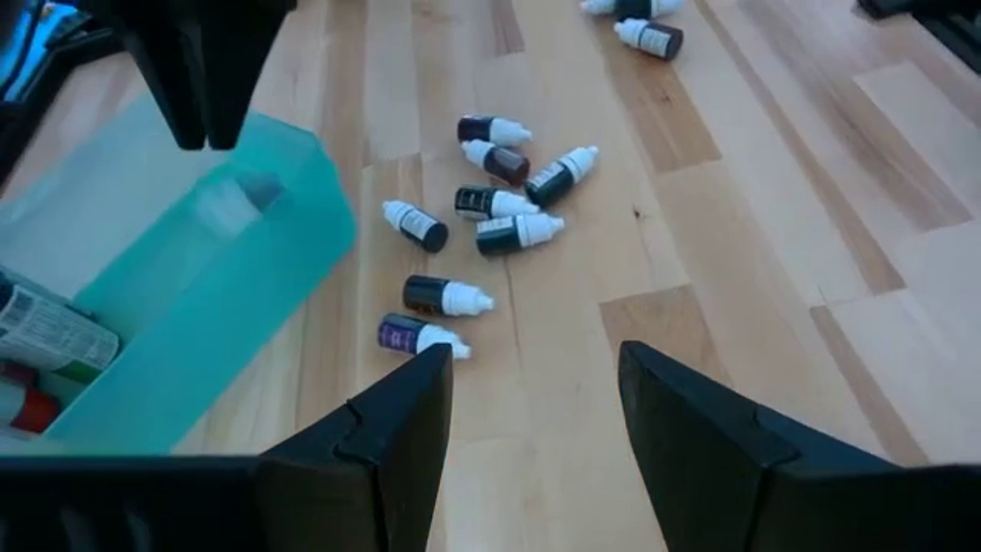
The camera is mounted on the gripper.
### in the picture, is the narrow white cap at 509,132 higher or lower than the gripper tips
higher

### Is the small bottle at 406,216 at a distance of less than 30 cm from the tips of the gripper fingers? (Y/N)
Y

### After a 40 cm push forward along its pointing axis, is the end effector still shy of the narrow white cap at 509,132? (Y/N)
N

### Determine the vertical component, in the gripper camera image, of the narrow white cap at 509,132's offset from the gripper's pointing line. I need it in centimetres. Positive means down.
-3.6

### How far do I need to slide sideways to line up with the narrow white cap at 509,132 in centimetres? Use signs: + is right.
-0.1

